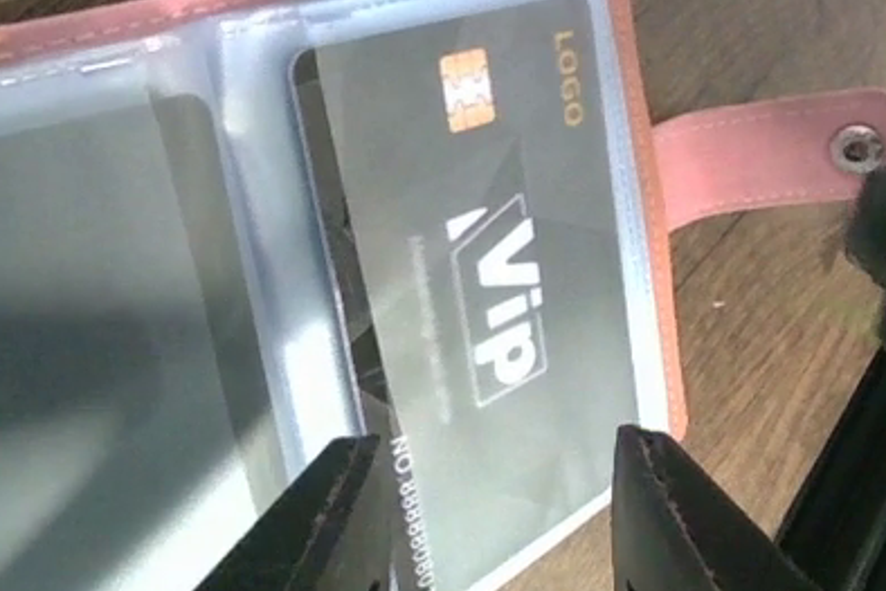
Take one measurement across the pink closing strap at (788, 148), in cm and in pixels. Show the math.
Actual size ≈ 2.0 cm
Edge pixels: (780, 99), (798, 203)
Apparent size = √((798 − 780)² + (203 − 99)²) = 106 px
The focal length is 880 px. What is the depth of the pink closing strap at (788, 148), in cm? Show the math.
Depth = focal length × actual size / apparent size = 880 × 2.0 / 106 = 16.6 cm
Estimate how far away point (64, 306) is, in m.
0.095
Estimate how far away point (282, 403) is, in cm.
11.3
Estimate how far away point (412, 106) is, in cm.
12.1
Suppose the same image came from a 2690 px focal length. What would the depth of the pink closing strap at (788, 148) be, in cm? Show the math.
Depth = focal length × actual size / apparent size = 2690 × 2.0 / 106 = 50.8 cm
